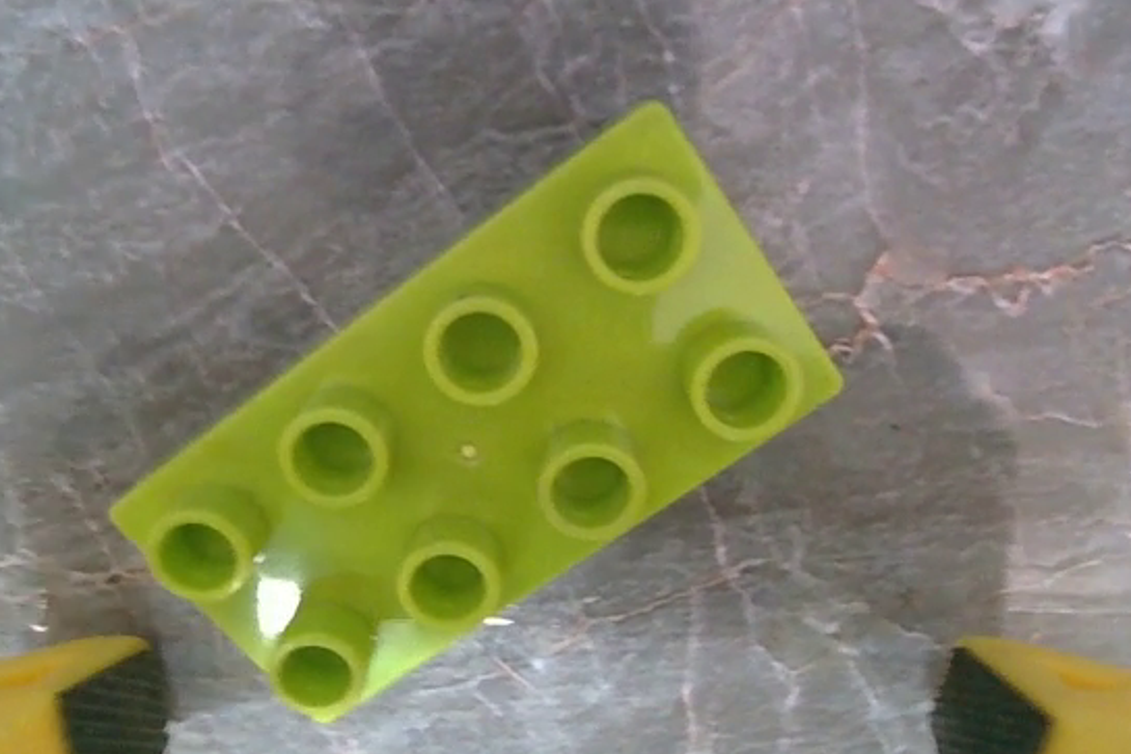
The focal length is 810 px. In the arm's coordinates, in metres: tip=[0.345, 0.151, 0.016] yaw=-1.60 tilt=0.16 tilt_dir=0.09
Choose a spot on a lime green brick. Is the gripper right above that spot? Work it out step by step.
Lime green brick: pixel (607, 343)
Spot straight below the gripper: (547, 669)
Gap right in the picture ≈ 0.005 m
Gap up in the picture ≈ 0.041 m
Picture right, in the arm's axes = (cos(yaw), sin(yaw)) = (cos(-1.60), sin(-1.60)) = (-0.029, -1.000)
Picture up, in the arm's axes = (-sin(yaw), cos(yaw)) = (1.000, -0.029)
Move = gap right × picture right + gap up × picture up = 0.005 × (-0.029, -1.000) + 0.041 × (1.000, -0.029) = (0.041, -0.006) m
Target = tip + move = (0.345, 0.151) + (0.041, -0.006) = (0.386, 0.145) m
Distance to move = √(0.041² + (-0.006)²) = 0.041 m
Lined up (within 0.02 m)? 0.041 ≥ 0.02, so no
